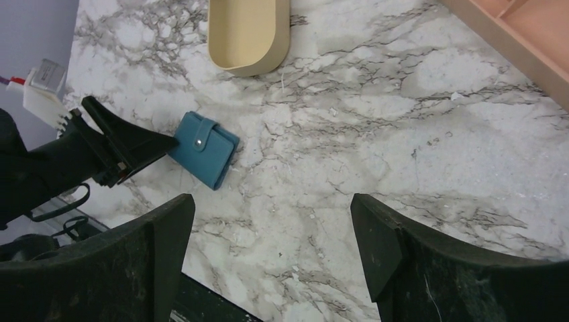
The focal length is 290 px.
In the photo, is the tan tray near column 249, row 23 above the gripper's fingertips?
Yes.
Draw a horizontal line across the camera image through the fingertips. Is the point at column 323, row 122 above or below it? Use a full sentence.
The point at column 323, row 122 appears above the fingertips in the camera image.
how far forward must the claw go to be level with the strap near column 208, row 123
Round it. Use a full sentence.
Moving straight along its axis, the tool tip reaches the level of the strap near column 208, row 123 after 8 inches.
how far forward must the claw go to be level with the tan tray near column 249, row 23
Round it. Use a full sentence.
Moving straight along its axis, the tool tip reaches the level of the tan tray near column 249, row 23 after 12 inches.
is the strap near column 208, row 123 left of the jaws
Yes
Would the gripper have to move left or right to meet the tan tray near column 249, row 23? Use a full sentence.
With the gripper as reference, the tan tray near column 249, row 23 sits to the left.
